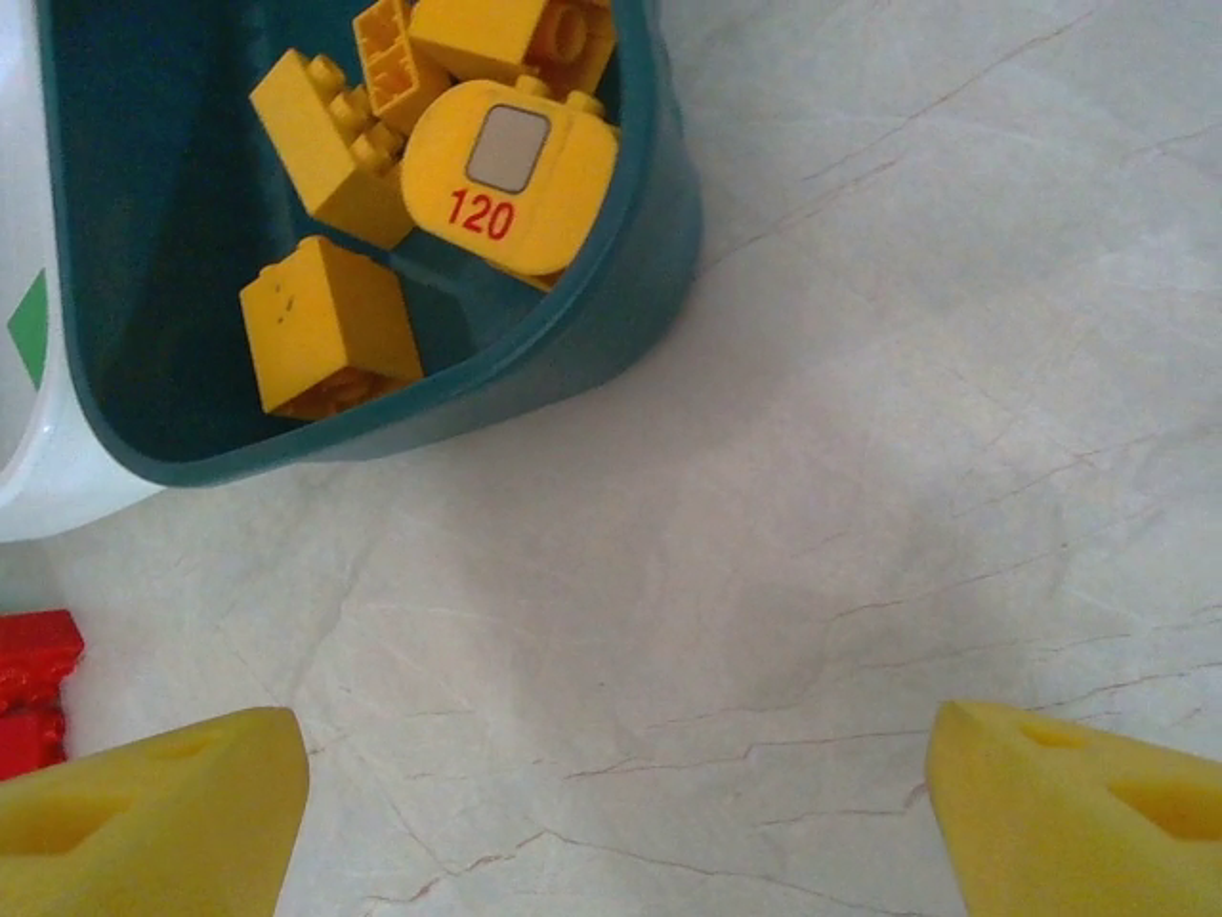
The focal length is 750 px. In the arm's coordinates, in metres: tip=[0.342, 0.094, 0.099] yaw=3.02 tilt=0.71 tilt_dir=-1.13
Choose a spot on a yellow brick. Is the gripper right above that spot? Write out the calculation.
Yellow brick: at (325, 314)
Spot straight below the gripper: (775, 655)
Offset right in the picture ≈ -0.104 m
Offset up in the picture ≈ 0.086 m
Picture right, in the arm's axes = (cos(yaw), sin(yaw)) = (cos(3.02), sin(3.02)) = (-0.993, 0.121)
Picture up, in the arm's axes = (-sin(yaw), cos(yaw)) = (-0.121, -0.993)
Move = offset right × picture right + offset up × picture up = -0.104 × (-0.993, 0.121) + 0.086 × (-0.121, -0.993) = (0.093, -0.098) m
New position = tip + move = (0.342, 0.094) + (0.093, -0.098) = (0.435, -0.004) m
Length of the move = √(0.093² + (-0.098)²) = 0.135 m
Lined up (within 0.02 m)? 0.135 ≥ 0.02, so no
